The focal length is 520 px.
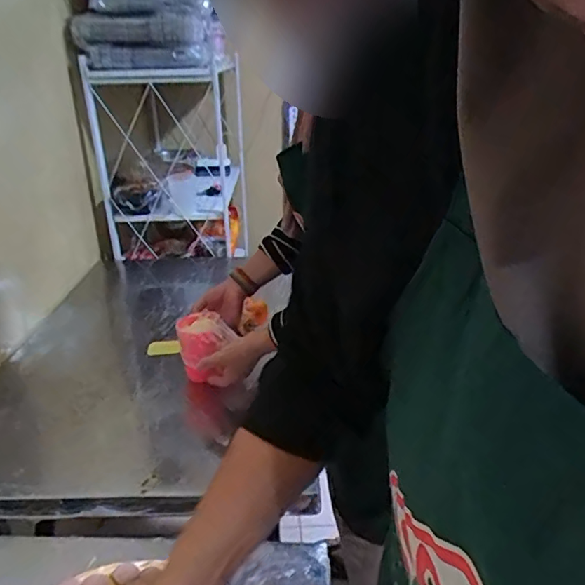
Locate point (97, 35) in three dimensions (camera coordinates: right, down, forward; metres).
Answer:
(-0.502, -0.660, 1.341)

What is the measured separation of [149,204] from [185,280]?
253 millimetres

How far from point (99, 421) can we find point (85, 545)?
0.267 metres

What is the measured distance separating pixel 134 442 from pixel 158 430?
0.042m

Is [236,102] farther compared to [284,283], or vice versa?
[236,102]

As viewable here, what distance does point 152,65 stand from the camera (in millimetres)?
1360

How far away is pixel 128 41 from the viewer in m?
1.360

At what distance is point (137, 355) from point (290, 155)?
0.531 m

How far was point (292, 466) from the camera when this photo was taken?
1.414ft

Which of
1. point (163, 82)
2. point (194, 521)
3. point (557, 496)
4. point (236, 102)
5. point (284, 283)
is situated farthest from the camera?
point (236, 102)

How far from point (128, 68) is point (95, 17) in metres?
0.138

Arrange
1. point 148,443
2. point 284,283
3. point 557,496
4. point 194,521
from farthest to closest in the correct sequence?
point 284,283
point 148,443
point 194,521
point 557,496

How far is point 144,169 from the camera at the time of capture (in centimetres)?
167.2

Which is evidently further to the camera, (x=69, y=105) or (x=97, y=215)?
(x=97, y=215)

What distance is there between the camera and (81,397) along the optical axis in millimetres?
944

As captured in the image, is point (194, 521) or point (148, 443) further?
point (148, 443)

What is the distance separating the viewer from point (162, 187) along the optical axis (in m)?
1.570

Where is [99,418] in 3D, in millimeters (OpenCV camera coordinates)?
(-321, 210, 871)

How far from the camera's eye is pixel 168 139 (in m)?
2.258

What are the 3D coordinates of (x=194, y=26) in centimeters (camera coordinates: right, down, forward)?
(-26.4, -71.7, 140.5)

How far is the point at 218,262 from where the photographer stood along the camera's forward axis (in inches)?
62.20

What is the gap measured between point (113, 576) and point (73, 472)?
224mm

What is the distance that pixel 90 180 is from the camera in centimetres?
161.7
